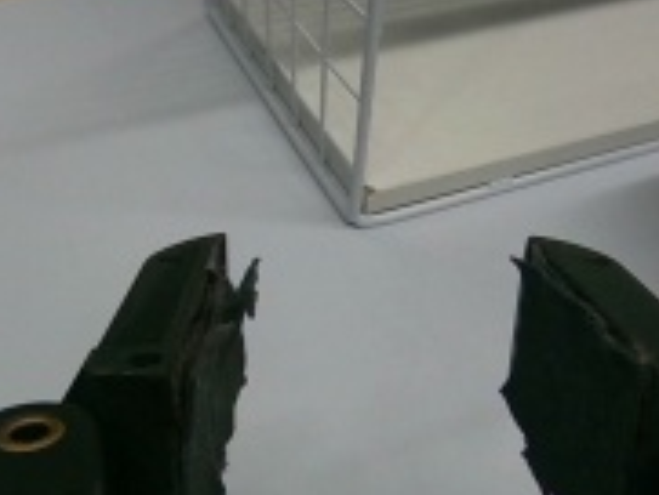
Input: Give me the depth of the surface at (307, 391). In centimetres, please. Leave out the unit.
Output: 21.5
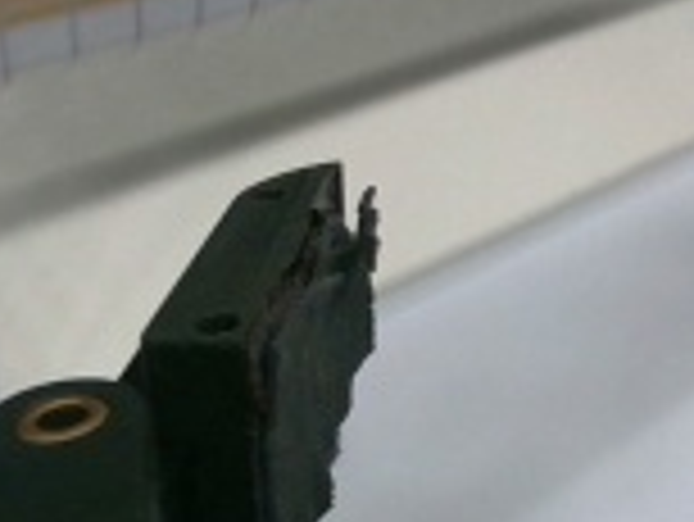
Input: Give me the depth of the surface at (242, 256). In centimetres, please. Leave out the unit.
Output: 8.8
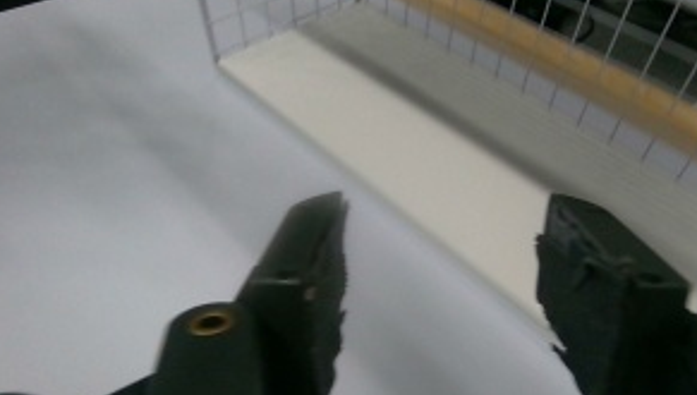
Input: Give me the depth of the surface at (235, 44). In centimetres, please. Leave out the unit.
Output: 46.6
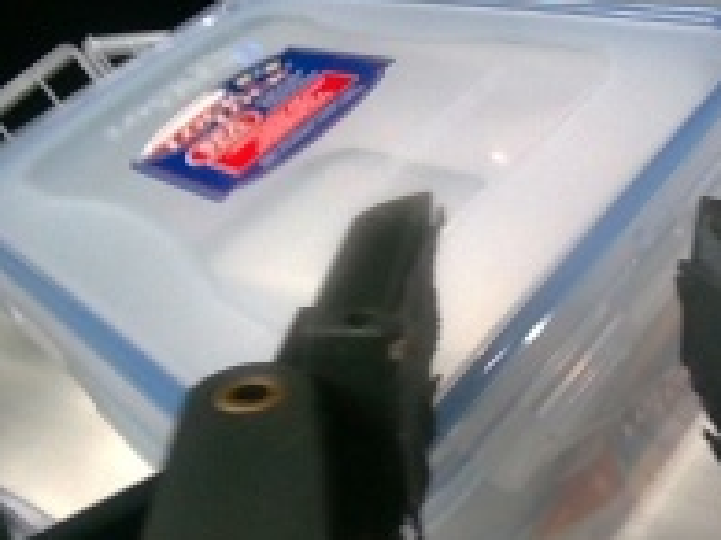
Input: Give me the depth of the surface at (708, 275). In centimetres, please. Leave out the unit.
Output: 9.2
